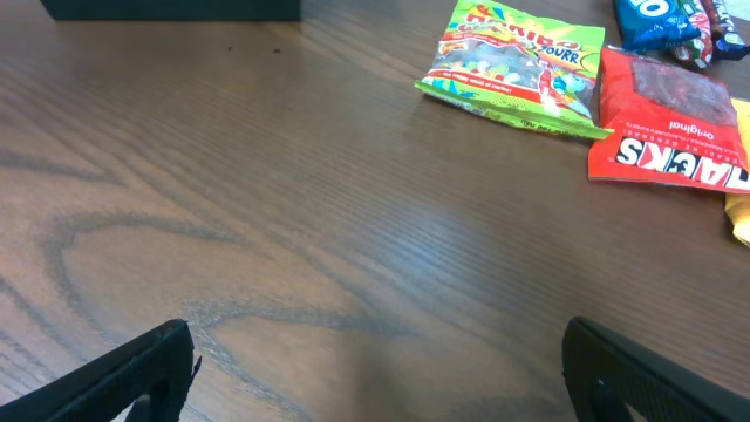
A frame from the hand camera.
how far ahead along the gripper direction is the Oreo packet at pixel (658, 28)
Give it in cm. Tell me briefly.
Still 31.6 centimetres.
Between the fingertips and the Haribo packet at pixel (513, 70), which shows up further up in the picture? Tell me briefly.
In the picture, the Haribo packet at pixel (513, 70) appears further up.
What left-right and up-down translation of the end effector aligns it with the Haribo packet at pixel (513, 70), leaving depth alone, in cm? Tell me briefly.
10.8 centimetres to the right and 4.7 centimetres up.
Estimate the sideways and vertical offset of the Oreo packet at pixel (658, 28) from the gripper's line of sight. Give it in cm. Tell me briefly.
You'd go 26.2 centimetres to the right and 7.9 centimetres up.
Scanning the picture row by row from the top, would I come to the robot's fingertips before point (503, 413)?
Yes.
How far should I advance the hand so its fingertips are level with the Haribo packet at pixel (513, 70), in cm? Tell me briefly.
Looks like 23.9 centimetres.
